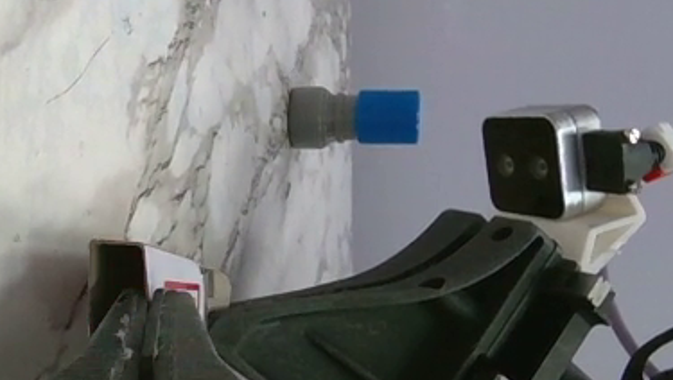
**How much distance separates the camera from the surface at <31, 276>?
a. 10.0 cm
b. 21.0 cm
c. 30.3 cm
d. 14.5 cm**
d.

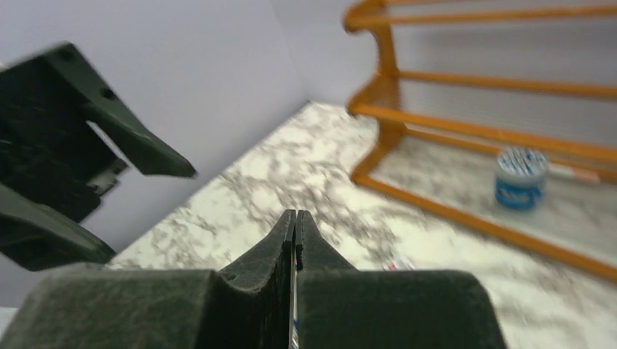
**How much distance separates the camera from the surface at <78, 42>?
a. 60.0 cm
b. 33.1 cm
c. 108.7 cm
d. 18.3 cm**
a.

